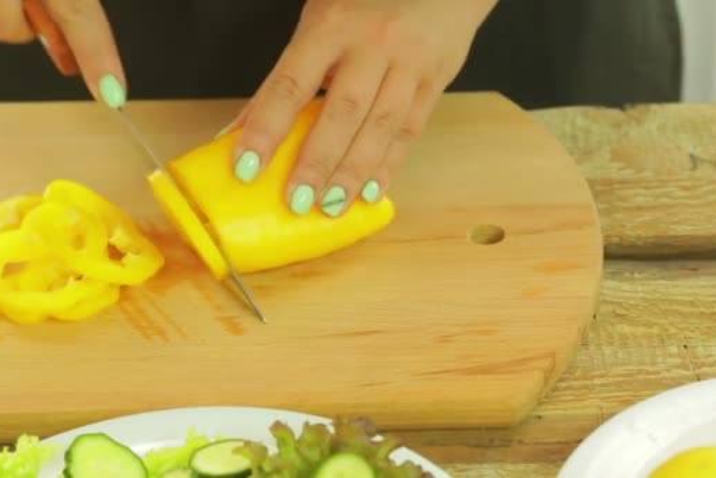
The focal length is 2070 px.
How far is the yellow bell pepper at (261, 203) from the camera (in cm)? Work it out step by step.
Edge pixels: (211, 271), (389, 198)
Actual span ≈ 8.4 cm
Apparent span = √((389 - 211)² + (271 - 198)²) = 192 px
Distance from the camera = focal length · actual span / apparent span = 2070 · 8.4 / 192 = 90.6 cm
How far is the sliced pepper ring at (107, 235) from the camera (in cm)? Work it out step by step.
Edge pixels: (47, 186), (143, 282)
Actual span ≈ 5.9 cm
Apparent span = √((143 - 47)² + (282 - 186)²) = 136 px
Distance from the camera = focal length · actual span / apparent span = 2070 · 5.9 / 136 = 89.8 cm
